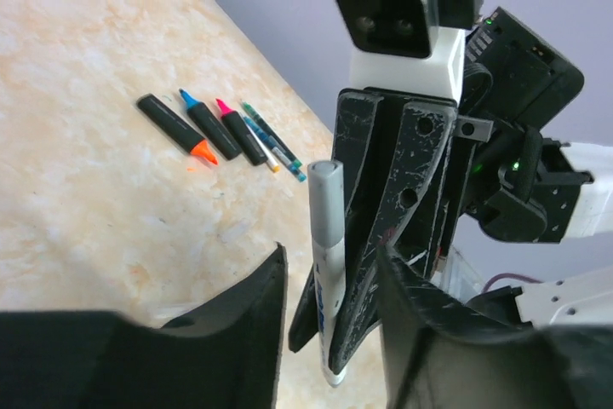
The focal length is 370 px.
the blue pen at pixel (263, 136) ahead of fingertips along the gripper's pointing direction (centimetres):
31
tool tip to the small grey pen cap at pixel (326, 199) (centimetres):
3
